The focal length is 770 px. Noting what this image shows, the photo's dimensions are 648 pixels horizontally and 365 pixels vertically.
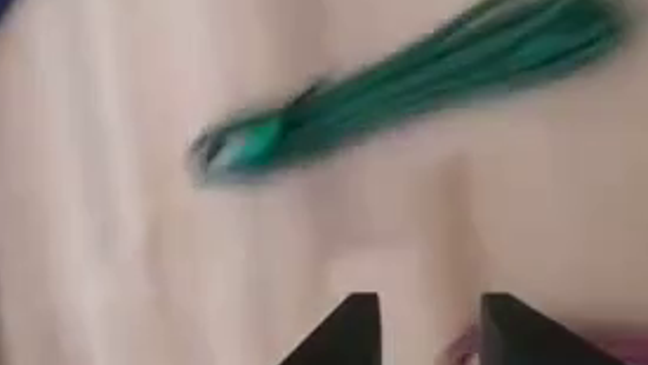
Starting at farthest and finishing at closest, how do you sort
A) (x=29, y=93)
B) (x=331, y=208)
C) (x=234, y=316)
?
(x=29, y=93) → (x=234, y=316) → (x=331, y=208)

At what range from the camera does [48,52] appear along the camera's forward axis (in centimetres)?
37.8

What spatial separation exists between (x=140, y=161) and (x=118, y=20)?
6.3 centimetres

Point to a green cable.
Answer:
(415, 76)

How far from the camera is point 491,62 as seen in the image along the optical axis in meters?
0.231

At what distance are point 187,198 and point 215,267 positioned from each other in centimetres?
3.2

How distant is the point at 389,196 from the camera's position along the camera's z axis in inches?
10.21

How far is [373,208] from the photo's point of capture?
264 millimetres

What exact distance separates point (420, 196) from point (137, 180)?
145 millimetres

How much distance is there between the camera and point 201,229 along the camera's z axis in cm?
31.9

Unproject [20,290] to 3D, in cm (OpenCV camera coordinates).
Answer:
(-15.9, 5.7, 40.8)

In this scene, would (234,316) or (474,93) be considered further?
(234,316)

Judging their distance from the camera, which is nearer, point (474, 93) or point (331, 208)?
point (474, 93)

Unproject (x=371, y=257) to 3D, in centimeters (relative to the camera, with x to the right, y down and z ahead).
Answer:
(1.7, 2.6, 26.6)

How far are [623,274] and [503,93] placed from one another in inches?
2.54

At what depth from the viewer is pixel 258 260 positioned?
0.982 feet

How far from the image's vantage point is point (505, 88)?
23.0 cm

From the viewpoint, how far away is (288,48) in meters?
0.283
